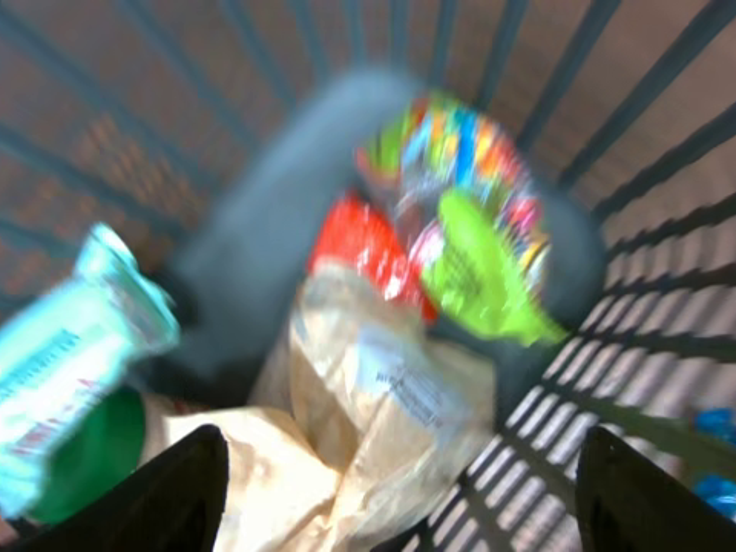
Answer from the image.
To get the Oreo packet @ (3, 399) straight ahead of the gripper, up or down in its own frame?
down

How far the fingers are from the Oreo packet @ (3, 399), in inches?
8.3 inches

